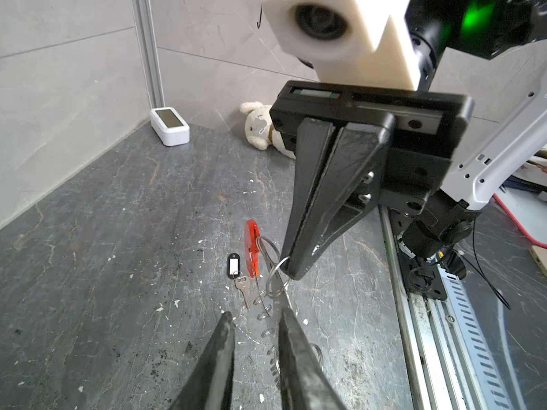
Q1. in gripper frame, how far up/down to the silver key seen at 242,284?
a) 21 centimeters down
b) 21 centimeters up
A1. a) 21 centimeters down

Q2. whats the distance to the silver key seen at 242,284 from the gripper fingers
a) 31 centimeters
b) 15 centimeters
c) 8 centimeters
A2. a) 31 centimeters

